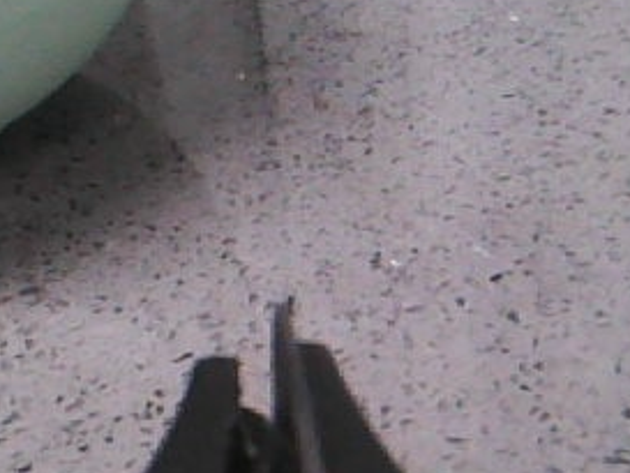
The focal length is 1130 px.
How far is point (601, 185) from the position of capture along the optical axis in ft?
0.813

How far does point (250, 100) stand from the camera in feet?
0.938

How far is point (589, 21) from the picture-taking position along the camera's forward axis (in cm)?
30.6

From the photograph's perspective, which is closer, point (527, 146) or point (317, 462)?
point (317, 462)

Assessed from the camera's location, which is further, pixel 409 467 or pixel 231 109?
pixel 231 109

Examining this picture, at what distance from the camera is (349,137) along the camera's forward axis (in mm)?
269

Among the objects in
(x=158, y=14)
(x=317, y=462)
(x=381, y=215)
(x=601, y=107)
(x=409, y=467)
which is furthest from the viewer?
(x=158, y=14)

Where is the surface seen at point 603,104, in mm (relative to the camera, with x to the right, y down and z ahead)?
(68, -31, 273)

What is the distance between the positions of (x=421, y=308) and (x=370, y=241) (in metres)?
0.023

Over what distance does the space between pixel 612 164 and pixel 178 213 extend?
0.314ft

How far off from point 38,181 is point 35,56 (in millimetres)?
45

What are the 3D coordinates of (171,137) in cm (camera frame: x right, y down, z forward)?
(-3.5, -2.4, 27.4)

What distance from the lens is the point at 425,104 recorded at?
0.912 ft

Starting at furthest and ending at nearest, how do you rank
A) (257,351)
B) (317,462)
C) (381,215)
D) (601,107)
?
(601,107) → (381,215) → (257,351) → (317,462)

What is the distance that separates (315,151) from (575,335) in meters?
0.080

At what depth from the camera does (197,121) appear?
0.279 meters

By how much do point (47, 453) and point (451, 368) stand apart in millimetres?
72

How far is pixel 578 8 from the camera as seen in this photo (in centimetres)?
31.3

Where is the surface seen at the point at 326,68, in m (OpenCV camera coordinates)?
(0.003, -0.044, 0.296)

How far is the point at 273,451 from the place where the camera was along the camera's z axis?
98mm

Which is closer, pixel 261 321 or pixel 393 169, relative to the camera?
pixel 261 321

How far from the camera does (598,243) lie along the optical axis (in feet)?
0.763
